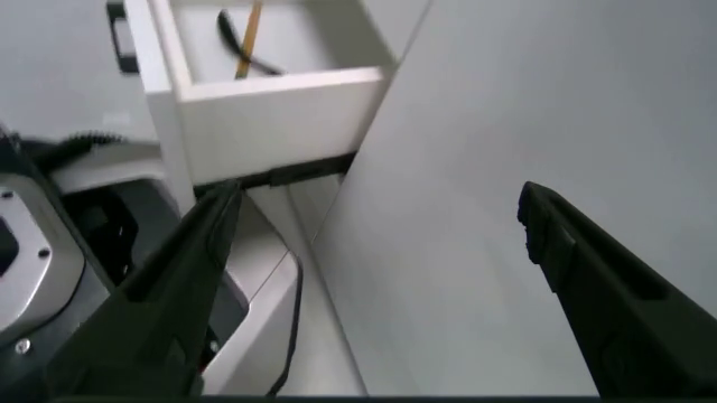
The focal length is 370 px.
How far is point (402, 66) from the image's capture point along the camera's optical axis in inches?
11.98

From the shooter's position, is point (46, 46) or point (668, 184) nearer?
point (668, 184)

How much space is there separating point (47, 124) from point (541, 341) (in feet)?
3.03

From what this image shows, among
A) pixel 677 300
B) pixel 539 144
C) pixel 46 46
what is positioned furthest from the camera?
pixel 46 46

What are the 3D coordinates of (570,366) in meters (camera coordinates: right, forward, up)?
(0.132, 0.220, -0.101)

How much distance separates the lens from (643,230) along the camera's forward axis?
17.1cm

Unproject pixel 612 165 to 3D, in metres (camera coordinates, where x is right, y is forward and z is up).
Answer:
(0.127, 0.178, 0.018)

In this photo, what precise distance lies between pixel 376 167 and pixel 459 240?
0.430 feet

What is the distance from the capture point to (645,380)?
0.07 meters

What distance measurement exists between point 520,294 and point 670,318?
0.616ft

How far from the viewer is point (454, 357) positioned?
0.32 meters

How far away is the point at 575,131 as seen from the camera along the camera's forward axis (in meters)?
0.19

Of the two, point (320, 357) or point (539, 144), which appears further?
point (320, 357)

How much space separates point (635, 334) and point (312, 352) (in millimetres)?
637

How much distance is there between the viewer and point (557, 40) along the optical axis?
187mm

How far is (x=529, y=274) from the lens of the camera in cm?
23.6

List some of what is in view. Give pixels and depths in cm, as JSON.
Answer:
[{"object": "spoon", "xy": [226, 28], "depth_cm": 52.5}]

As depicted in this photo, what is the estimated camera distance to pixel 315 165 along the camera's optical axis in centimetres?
45.1
